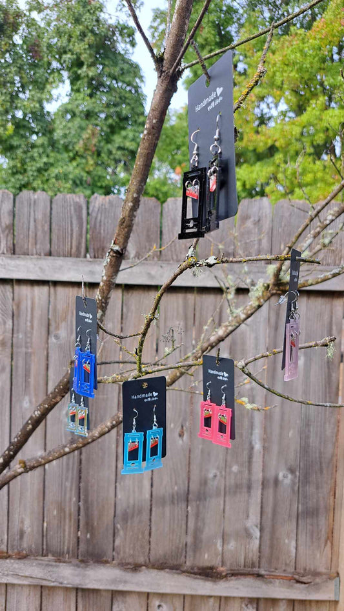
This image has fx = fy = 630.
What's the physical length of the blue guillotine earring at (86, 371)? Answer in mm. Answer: Maybe 69 mm.
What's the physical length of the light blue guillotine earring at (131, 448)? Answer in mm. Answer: Maybe 63 mm.
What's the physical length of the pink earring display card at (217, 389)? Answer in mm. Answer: Maybe 88 mm.
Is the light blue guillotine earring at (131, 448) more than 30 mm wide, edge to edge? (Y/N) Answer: N
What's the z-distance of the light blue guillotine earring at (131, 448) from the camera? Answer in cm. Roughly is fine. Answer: That's 61 cm.
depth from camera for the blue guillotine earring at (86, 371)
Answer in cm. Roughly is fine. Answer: I'd say 65 cm.
